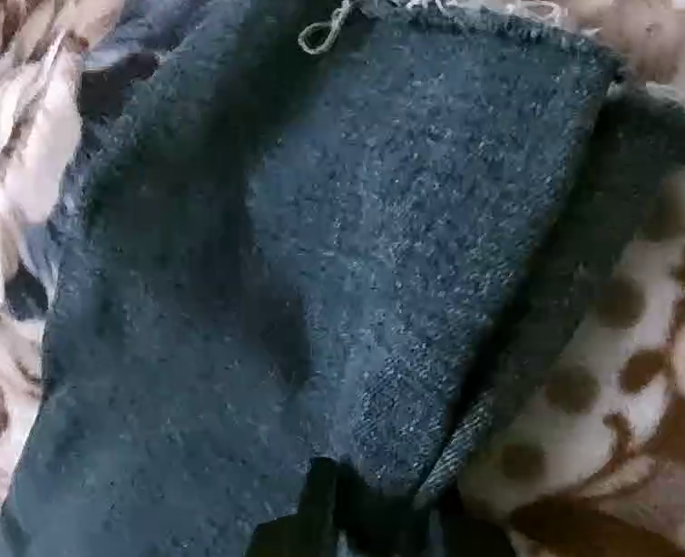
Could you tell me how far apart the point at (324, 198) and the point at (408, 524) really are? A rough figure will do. 0.07 metres
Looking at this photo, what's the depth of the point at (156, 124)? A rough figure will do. 0.13 metres
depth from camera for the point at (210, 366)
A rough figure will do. 0.13 metres
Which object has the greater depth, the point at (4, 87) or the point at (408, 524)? The point at (4, 87)
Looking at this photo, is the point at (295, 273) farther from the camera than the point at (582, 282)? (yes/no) Yes
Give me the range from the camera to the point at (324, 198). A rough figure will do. 0.12 metres
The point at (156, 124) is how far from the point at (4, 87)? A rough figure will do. 0.11 metres
